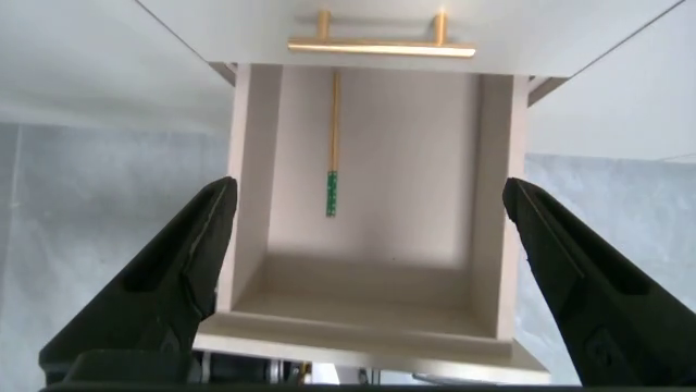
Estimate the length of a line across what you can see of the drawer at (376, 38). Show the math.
True size ~ 36.8 cm
Edge pixels: (181, 38), (624, 38)
Size in pixels = 624 - 181 = 443 px
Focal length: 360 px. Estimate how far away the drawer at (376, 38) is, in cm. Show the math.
Distance = focal length * true size / size in pixels = 360 * 36.8 / 443 = 29.9 cm
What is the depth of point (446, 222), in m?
0.57
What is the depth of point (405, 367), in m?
0.38
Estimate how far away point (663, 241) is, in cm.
86.6
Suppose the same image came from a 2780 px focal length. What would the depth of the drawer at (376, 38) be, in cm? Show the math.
Distance = focal length * true size / size in pixels = 2780 * 36.8 / 443 = 230.9 cm
